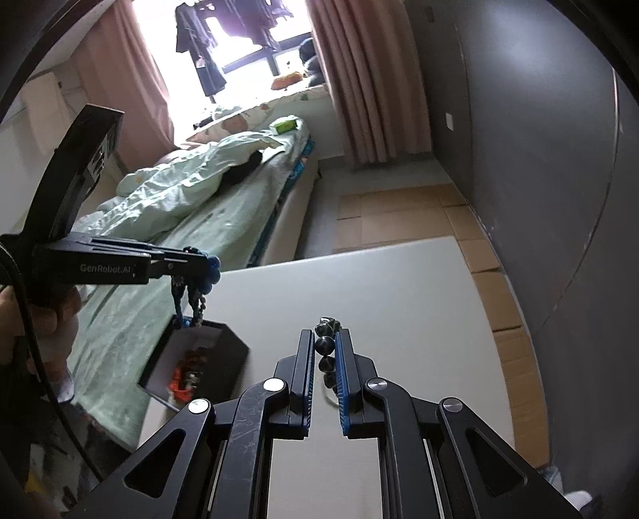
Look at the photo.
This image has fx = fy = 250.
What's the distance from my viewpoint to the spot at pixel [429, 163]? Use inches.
55.9 in.

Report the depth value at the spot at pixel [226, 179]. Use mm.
744 mm.

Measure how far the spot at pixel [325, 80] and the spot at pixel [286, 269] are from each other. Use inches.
56.9 in.

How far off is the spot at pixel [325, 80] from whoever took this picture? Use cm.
117.7 cm.

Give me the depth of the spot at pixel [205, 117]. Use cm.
182.8 cm.

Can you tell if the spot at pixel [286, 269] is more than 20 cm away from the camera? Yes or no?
Yes.

